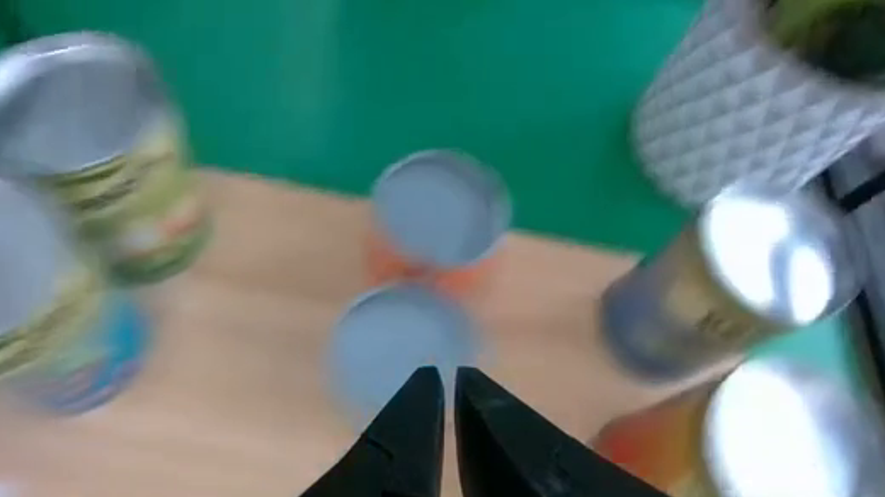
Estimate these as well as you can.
> For a 1.8 in opening, is the silver-topped can at (x=754, y=273) narrow enough?
no
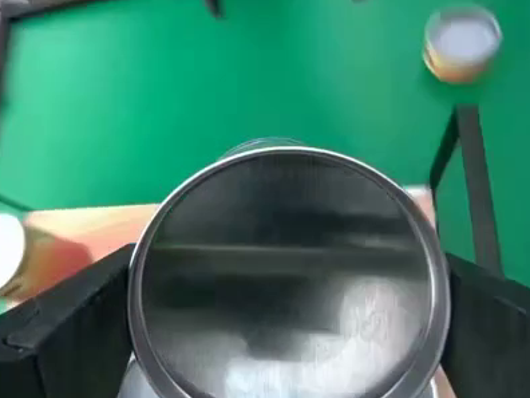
> For a 4 in opening, is the can at (x=465, y=31) narrow enough?
yes
